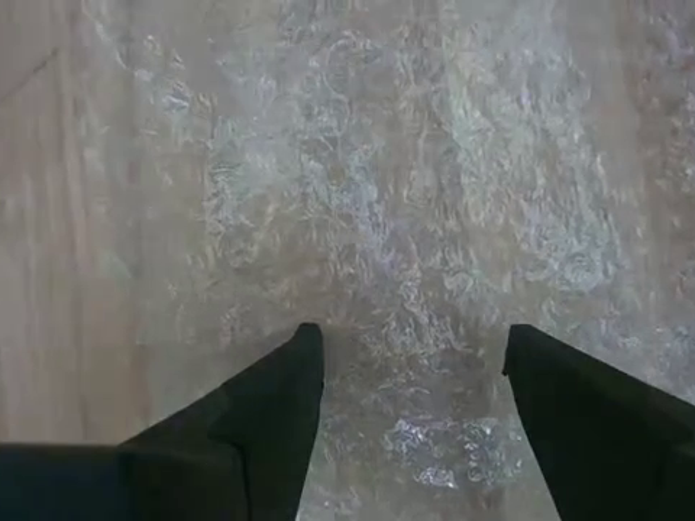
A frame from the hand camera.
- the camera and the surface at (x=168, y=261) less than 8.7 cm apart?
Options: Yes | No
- No
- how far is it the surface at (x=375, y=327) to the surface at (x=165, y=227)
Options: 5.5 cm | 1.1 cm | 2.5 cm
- 5.5 cm
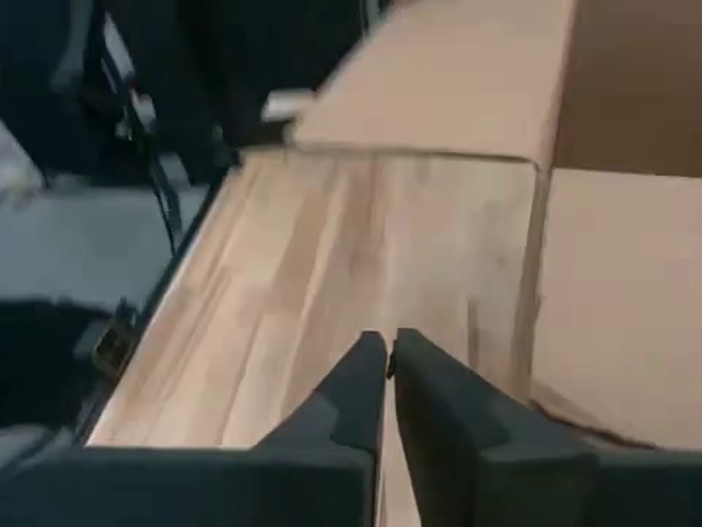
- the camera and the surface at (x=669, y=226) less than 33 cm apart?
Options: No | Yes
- No
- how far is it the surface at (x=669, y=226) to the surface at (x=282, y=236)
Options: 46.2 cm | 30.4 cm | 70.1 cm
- 46.2 cm
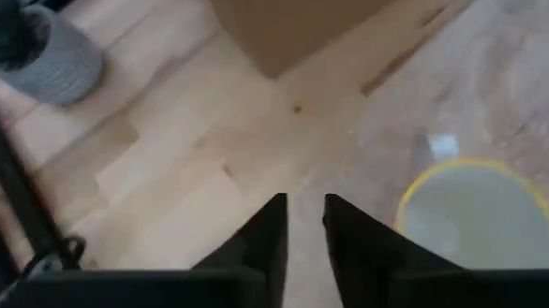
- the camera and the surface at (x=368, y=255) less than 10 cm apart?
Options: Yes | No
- Yes
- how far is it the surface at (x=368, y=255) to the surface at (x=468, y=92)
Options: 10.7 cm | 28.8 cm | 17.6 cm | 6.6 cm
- 28.8 cm
